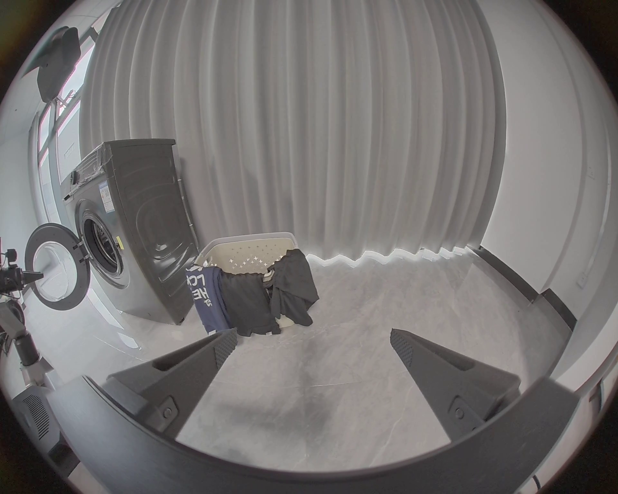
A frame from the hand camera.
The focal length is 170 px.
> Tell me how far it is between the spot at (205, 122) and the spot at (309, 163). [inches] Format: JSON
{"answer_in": 25.7}
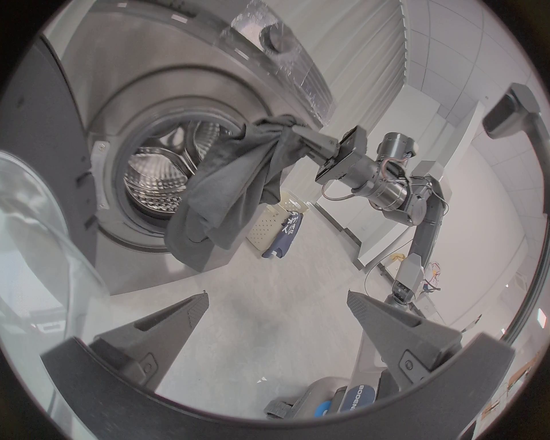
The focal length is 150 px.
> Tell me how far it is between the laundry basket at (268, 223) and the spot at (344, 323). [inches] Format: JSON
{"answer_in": 35.4}
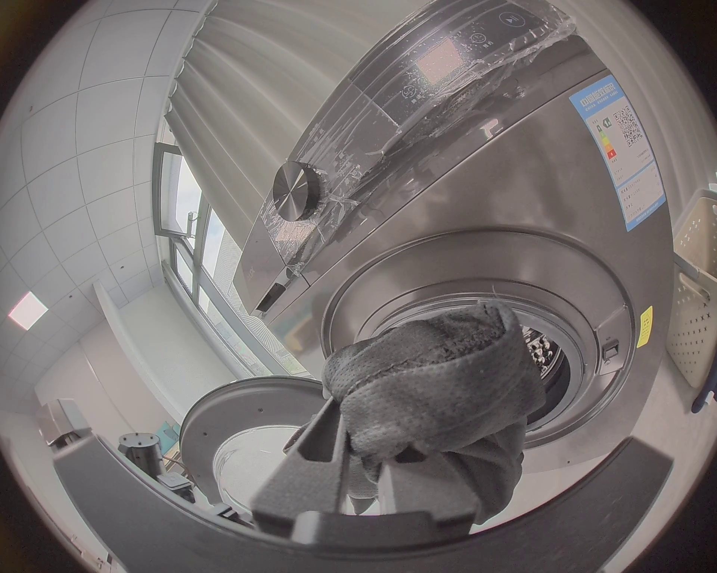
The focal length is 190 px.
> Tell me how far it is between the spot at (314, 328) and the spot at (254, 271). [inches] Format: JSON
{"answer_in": 5.3}
